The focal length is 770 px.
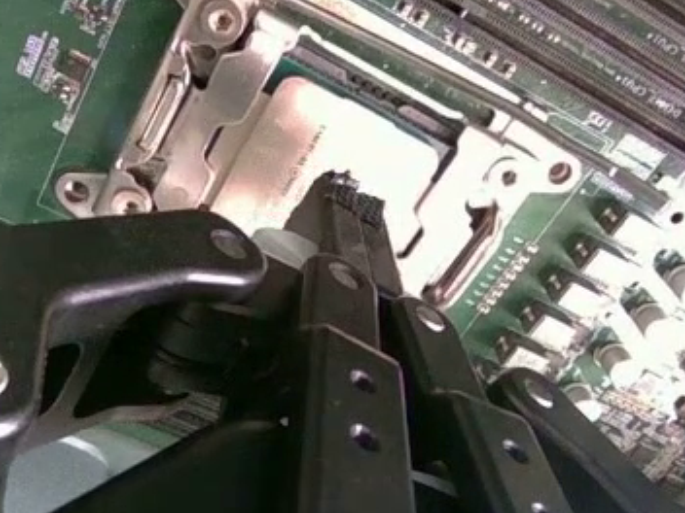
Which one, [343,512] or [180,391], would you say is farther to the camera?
[180,391]

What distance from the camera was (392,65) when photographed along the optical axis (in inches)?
6.37

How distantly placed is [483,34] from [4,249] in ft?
0.35

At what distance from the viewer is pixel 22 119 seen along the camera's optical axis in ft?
0.54

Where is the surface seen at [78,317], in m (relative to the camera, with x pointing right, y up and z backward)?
(-0.032, -0.007, -0.090)

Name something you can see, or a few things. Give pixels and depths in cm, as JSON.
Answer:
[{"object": "cpu cover", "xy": [226, 59], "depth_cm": 15.3}]

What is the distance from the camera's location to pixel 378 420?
0.09 meters

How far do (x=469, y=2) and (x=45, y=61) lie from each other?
88 millimetres

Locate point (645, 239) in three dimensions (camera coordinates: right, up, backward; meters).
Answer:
(0.069, 0.004, -0.181)

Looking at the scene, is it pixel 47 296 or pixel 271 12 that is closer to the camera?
pixel 47 296

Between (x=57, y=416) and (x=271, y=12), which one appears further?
(x=271, y=12)

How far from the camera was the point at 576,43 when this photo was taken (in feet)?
0.53

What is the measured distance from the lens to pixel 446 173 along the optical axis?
0.17 metres

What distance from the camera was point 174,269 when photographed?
0.336ft

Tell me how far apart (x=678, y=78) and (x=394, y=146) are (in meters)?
0.06

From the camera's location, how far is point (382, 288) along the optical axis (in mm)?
136

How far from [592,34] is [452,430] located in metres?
0.10

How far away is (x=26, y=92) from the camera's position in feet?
0.53
